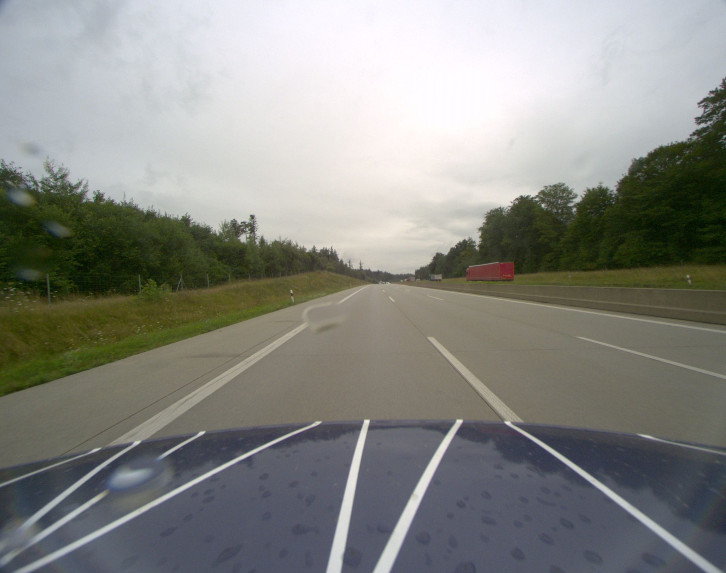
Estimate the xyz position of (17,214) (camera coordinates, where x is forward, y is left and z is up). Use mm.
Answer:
(18643, 22994, 4782)

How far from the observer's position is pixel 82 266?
24.7m

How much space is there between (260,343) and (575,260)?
75.3 metres

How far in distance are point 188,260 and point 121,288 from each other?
248 inches

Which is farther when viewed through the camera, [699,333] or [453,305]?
[453,305]

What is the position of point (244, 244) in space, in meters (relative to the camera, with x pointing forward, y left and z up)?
(54.00, 23.01, 8.23)

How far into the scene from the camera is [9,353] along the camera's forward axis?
718 cm

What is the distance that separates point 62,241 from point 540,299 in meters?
33.2

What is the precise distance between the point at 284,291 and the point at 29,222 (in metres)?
19.4

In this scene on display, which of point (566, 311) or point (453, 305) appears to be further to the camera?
point (453, 305)

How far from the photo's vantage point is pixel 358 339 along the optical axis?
7917 millimetres

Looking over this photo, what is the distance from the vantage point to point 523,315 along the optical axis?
450 inches

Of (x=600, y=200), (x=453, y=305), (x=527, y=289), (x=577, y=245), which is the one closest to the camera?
(x=453, y=305)

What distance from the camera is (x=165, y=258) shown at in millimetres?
29872

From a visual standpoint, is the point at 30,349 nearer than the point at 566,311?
Yes

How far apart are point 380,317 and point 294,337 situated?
15.4 ft

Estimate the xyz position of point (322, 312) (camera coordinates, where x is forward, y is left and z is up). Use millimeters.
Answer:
(14776, 2148, -1394)

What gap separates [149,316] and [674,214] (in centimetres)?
6247

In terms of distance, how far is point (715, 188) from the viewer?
3855cm

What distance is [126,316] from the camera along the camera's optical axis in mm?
11572

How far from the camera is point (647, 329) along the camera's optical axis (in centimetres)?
796

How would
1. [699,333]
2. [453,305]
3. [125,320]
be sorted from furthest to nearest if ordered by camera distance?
[453,305]
[125,320]
[699,333]

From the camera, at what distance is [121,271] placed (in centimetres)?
2614
